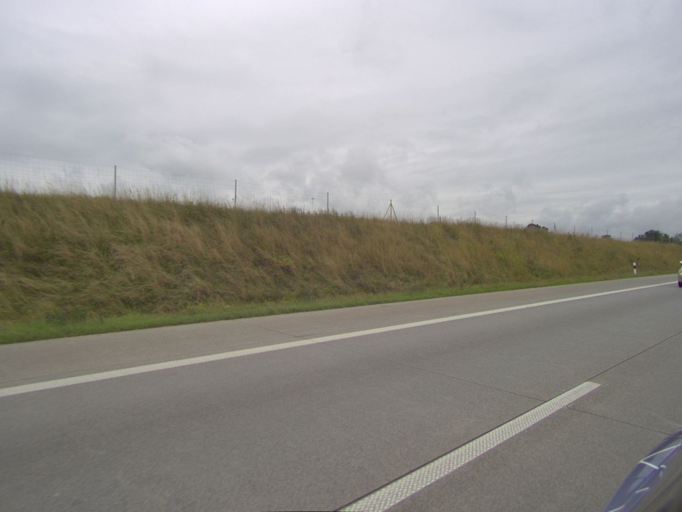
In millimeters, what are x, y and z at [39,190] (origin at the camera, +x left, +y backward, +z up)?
(10288, -13764, 2139)

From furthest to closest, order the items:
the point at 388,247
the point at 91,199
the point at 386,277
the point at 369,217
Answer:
1. the point at 369,217
2. the point at 388,247
3. the point at 386,277
4. the point at 91,199

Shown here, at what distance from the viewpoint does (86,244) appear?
12.4m

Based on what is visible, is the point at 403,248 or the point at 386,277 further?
the point at 403,248

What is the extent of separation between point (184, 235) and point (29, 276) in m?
5.15

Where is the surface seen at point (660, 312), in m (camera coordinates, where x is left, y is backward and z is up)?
(-7.97, -11.16, -1.37)

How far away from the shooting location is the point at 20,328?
710 cm

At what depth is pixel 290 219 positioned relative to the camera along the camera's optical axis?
19.5m

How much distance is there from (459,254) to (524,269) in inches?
223

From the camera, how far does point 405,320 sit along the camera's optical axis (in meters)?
9.46

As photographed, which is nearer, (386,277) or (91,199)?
(91,199)

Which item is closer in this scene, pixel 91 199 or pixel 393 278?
pixel 91 199

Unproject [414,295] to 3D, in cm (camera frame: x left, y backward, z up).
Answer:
(-239, -1414, -125)

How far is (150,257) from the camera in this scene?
13069mm

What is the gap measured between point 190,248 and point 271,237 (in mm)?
3911

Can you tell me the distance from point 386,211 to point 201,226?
1263 cm

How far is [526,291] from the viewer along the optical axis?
16892 millimetres

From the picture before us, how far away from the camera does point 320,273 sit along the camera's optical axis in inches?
676

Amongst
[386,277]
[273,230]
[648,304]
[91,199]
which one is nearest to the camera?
[648,304]

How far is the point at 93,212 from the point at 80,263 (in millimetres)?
2756

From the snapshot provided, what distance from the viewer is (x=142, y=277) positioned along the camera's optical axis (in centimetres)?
1226

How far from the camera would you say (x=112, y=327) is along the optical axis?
7.77m

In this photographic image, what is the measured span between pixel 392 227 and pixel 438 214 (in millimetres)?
6153
